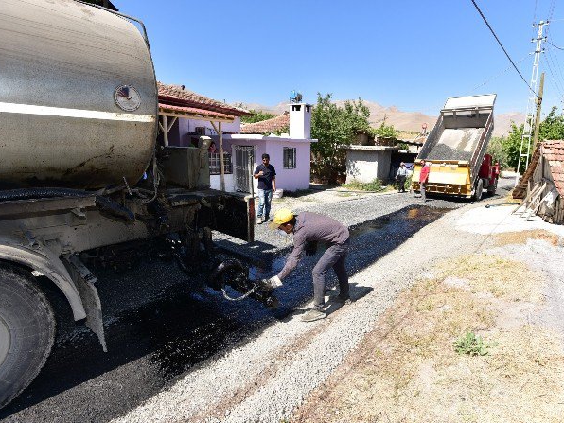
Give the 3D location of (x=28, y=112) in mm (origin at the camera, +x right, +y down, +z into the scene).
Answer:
(-2049, -805, 2844)

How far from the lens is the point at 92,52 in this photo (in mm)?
3227

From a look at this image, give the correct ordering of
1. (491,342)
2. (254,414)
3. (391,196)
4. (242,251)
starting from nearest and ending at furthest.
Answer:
(254,414)
(491,342)
(242,251)
(391,196)

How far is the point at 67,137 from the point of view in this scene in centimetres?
309

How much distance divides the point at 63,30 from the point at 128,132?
39.2 inches

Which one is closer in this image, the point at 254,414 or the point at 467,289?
the point at 254,414

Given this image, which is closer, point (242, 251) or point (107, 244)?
point (107, 244)

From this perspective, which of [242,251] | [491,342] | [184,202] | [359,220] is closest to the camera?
[491,342]

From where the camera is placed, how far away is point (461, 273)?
18.4ft

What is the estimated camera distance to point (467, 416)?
268 centimetres

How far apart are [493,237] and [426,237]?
145 centimetres

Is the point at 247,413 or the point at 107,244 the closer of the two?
the point at 247,413

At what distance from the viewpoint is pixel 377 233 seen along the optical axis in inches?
347

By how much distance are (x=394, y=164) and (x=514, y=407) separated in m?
21.1

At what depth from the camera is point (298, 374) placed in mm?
3309

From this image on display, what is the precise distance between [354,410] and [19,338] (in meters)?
2.83

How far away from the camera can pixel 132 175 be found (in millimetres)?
3829

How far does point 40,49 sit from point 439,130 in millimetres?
15746

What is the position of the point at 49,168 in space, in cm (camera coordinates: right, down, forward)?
(-209, -38, 315)

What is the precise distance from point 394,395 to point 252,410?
1234 mm

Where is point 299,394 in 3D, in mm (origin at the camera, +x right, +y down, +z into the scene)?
(158, 1625, 3055)

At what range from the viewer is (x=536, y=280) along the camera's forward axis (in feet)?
16.5

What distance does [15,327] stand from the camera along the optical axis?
287cm
